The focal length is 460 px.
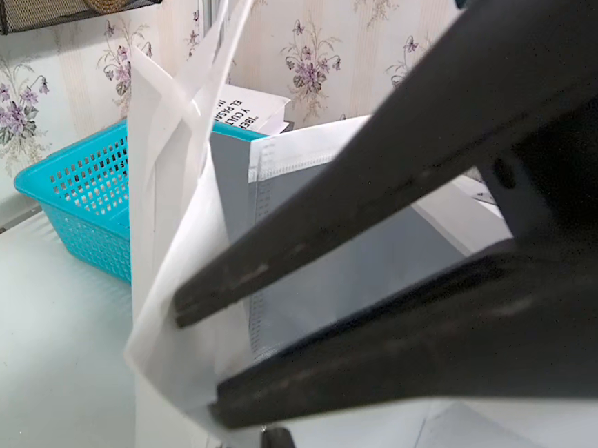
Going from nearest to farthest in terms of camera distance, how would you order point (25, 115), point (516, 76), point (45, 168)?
point (516, 76) → point (45, 168) → point (25, 115)

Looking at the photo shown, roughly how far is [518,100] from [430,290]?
0.091 feet

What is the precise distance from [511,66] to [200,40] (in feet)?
3.09

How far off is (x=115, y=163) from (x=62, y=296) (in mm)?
193

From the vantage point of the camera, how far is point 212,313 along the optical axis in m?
0.09

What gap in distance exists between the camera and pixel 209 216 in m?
0.09

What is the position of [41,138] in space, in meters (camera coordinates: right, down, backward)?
(-0.382, -0.120, -0.651)

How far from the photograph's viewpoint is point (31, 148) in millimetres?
641

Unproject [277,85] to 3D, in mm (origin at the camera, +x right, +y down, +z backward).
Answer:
(-46, -267, -926)

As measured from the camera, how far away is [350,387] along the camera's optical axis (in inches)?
2.84

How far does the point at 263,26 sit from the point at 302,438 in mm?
825

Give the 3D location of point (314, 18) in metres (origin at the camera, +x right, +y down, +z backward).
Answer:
(0.027, -0.354, -0.829)

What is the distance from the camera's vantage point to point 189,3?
85.1 centimetres

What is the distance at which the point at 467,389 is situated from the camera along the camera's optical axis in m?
0.07

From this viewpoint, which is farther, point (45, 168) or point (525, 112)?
point (45, 168)

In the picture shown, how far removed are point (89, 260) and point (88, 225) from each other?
9.0 centimetres

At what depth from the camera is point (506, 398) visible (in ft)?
0.22

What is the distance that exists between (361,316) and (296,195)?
20 mm

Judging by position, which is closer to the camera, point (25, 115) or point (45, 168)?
point (45, 168)

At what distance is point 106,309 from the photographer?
49.8cm

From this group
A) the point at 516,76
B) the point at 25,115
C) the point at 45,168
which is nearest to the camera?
the point at 516,76

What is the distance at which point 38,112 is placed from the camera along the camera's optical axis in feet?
2.09
